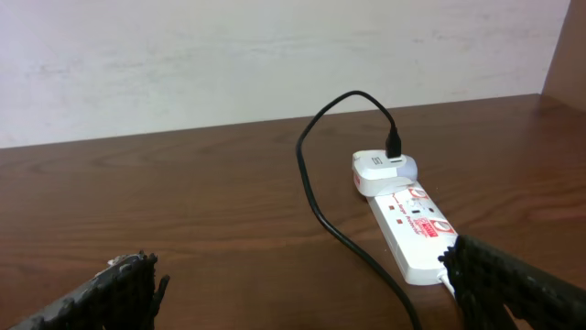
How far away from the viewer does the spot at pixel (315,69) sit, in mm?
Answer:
567 mm
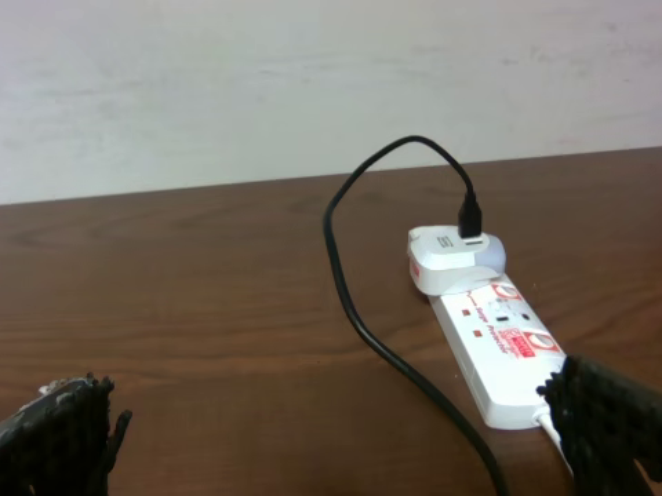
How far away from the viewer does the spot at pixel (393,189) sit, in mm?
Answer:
563 mm
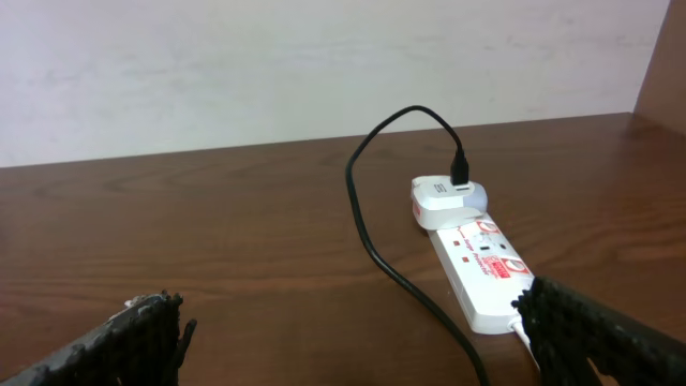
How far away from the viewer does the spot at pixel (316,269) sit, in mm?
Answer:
340 mm
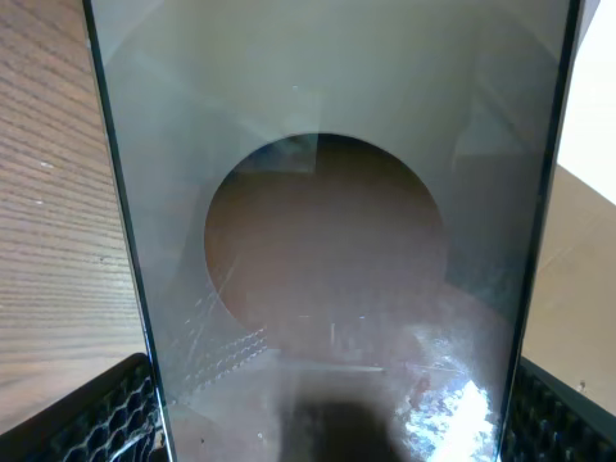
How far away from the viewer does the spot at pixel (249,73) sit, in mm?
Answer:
71 mm
